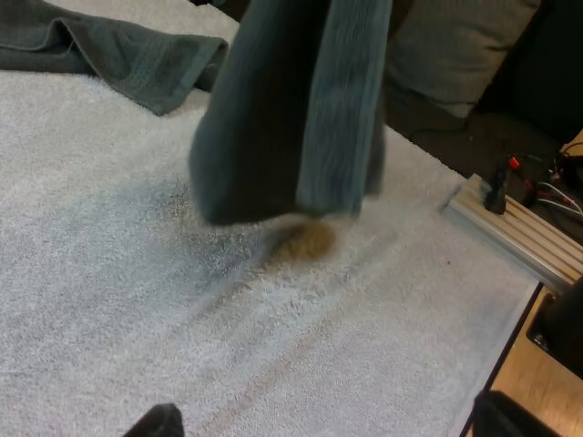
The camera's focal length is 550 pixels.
How much distance separates the camera from the spot at pixel (22, 60)?
Answer:
Approximately 488 mm.
is the spot at pixel (61, 154) closer than 930 mm to the camera
Write 1 for yes and 0 for no.
Answer:
1
I want to know how far the spot at pixel (172, 45) is from the spot at pixel (321, 389).
Answer:
Approximately 380 mm.
Could you check which is nearer to the camera, the spot at pixel (321, 389) or the spot at pixel (172, 45)?
Answer:
The spot at pixel (321, 389).
